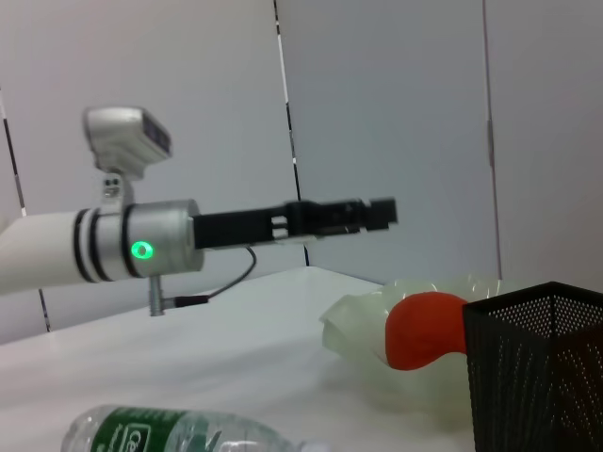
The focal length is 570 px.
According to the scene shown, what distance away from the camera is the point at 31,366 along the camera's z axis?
0.65 metres

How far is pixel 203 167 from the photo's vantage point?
2.847ft

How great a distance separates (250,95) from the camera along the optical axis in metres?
0.88

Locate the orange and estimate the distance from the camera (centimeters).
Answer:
(423,331), 47.0 centimeters

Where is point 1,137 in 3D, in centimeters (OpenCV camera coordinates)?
(-39.7, -11.6, 74.7)

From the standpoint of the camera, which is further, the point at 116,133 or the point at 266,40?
the point at 266,40

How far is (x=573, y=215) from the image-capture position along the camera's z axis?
0.53 metres

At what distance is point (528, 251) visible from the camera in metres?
0.58

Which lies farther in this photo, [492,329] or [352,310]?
[352,310]

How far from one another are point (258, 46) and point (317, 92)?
0.417 ft

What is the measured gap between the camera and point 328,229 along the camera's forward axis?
43.9cm

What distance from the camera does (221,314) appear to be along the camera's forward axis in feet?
2.47

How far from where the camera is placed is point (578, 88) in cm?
49.8

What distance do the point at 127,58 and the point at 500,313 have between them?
2.126ft

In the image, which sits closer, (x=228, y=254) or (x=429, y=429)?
(x=429, y=429)

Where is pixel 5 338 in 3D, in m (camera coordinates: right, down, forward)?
(-0.408, 0.150, 0.776)

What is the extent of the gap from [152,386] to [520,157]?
0.42 meters

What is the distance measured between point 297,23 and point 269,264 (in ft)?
1.23
